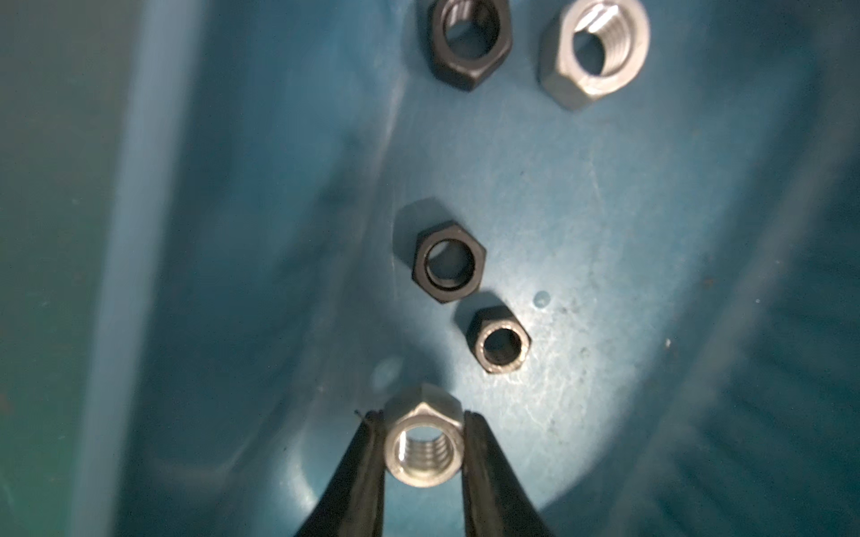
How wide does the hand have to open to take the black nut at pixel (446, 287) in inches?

0.9 in

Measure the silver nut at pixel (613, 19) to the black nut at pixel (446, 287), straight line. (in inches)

3.2 in

